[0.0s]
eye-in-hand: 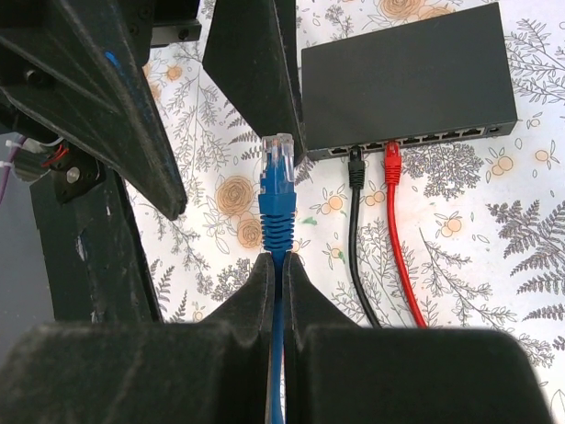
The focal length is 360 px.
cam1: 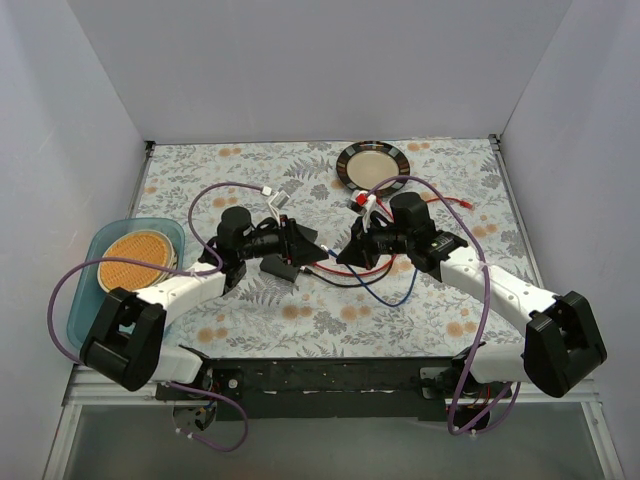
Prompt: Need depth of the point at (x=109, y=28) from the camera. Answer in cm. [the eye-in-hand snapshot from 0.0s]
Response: Around 10.0 centimeters

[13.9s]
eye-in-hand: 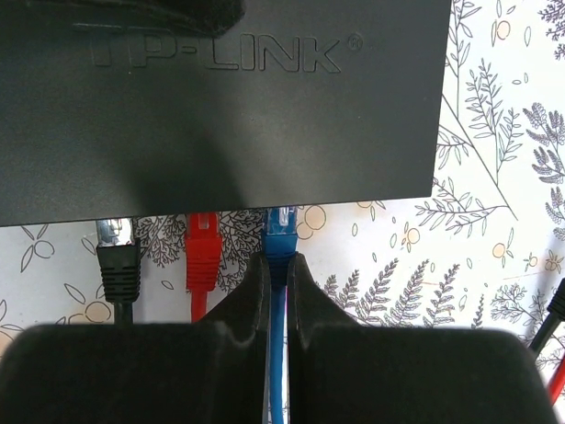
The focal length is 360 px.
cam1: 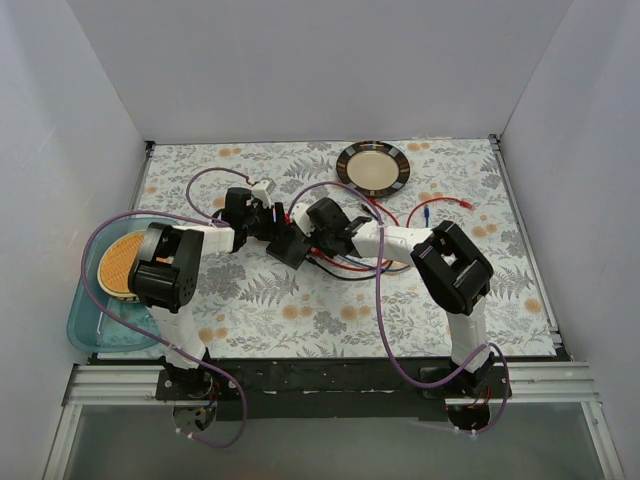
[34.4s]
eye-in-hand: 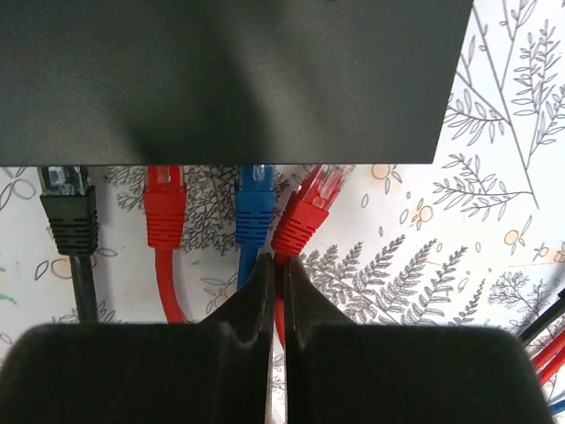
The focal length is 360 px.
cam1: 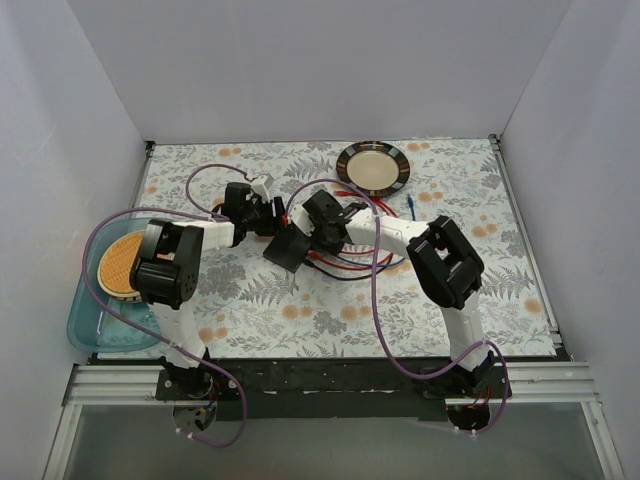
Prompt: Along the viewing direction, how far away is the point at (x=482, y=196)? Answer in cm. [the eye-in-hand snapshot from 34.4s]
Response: Around 16.4 centimeters

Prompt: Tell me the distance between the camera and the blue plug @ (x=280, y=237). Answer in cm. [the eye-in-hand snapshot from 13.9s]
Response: Around 13.8 centimeters

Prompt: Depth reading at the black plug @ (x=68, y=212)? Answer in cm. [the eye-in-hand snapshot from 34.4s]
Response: Around 11.1 centimeters

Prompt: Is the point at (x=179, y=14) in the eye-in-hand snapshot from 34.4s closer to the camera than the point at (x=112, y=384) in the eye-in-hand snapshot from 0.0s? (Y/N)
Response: N

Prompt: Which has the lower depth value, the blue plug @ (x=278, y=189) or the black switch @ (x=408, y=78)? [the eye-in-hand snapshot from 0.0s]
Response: The blue plug

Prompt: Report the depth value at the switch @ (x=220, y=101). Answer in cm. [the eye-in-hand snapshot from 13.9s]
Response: Around 10.9 centimeters

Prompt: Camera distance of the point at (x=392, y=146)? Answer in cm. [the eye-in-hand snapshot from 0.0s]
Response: Around 28.4 centimeters

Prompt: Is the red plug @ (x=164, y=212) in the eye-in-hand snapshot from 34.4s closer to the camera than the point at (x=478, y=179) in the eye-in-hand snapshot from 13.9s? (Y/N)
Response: Y

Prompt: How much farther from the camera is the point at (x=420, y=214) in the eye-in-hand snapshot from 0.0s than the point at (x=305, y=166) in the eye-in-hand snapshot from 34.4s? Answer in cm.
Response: 14.6 centimeters

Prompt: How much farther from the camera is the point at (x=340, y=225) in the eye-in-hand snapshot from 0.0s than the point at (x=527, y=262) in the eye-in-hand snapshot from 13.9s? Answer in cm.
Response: 10.6 centimeters

